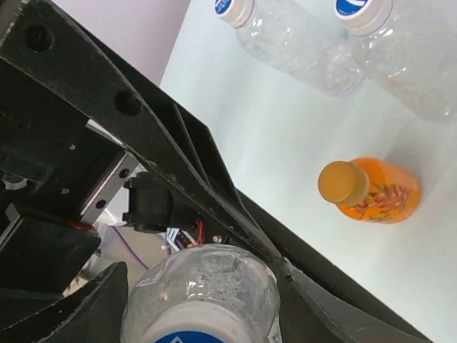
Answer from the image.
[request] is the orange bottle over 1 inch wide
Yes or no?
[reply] yes
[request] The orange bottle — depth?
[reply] 14.4 inches
